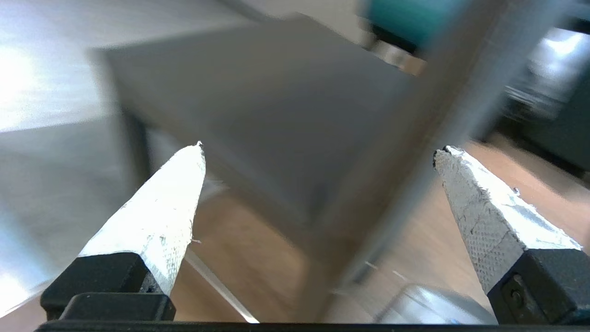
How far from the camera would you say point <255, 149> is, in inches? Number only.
12.9
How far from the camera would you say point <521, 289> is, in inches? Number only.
2.9
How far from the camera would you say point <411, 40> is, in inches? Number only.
28.0
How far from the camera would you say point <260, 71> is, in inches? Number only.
17.9
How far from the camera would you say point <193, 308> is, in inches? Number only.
28.7
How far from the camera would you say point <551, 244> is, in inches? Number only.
3.0
